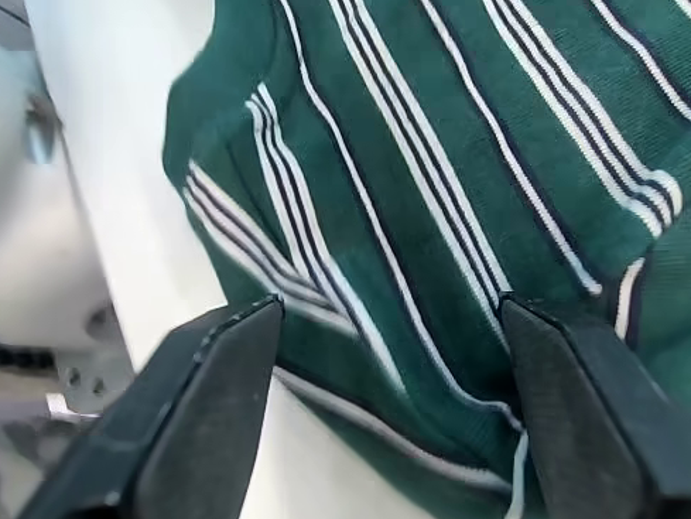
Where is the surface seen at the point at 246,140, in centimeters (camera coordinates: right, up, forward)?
(-2.8, 3.4, 13.1)

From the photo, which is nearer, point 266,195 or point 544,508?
point 544,508

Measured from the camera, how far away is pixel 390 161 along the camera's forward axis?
0.110 metres

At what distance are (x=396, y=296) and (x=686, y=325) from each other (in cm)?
5.9

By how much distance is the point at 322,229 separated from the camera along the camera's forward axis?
113 millimetres

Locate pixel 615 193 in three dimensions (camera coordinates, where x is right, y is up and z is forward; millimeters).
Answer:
(57, 14, 89)

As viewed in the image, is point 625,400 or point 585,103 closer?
point 625,400

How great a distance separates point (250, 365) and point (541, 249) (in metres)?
0.065

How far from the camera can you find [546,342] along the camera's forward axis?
2.74 inches

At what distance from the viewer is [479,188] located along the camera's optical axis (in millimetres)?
98

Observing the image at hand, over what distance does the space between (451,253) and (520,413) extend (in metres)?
0.039

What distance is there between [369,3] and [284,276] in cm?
8.0

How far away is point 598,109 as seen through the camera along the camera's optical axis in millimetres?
95

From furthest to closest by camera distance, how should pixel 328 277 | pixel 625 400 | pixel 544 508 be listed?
pixel 328 277 → pixel 544 508 → pixel 625 400

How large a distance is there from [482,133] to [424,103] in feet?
0.060

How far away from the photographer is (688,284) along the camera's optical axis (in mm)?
79

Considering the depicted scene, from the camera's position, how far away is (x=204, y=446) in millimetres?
64

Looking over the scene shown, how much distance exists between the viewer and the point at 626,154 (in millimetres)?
90

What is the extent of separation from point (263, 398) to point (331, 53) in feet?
0.326

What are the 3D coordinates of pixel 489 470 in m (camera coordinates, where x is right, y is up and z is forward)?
(0.029, -0.042, 0.080)

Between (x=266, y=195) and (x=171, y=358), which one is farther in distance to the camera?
(x=266, y=195)

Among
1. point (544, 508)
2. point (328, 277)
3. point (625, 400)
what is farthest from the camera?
point (328, 277)

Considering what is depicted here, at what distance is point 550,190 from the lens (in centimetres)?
9.3
